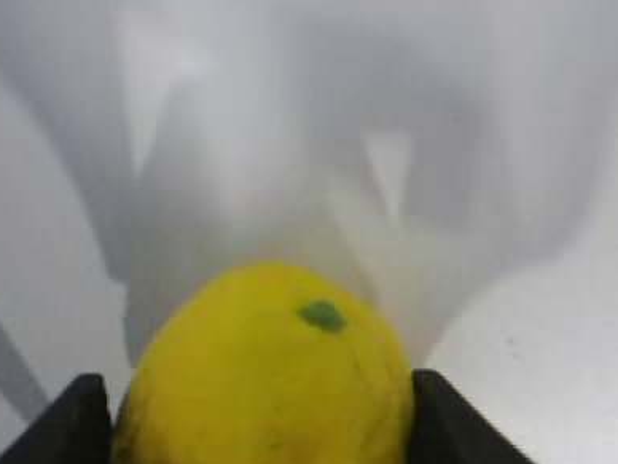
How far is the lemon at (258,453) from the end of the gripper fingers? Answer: 1.5 centimetres
